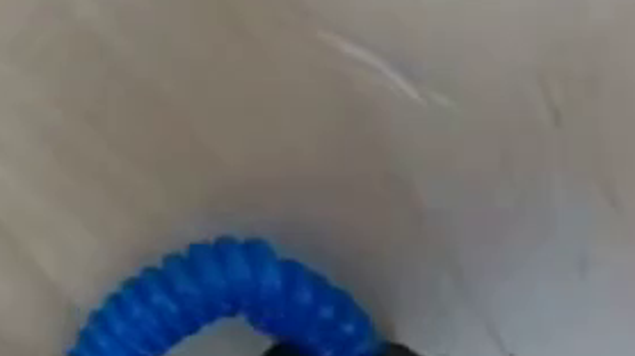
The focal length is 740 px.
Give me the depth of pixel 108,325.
0.091m
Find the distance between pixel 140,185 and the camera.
0.087m
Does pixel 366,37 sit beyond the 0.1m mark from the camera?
no
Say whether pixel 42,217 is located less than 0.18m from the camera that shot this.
yes
